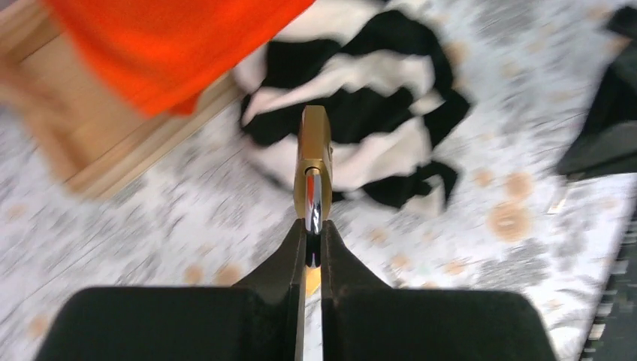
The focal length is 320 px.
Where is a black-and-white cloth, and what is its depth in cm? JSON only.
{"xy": [354, 60], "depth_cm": 30.2}
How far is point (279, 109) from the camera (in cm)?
27.2
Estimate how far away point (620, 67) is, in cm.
18.1
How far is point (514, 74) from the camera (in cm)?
37.9
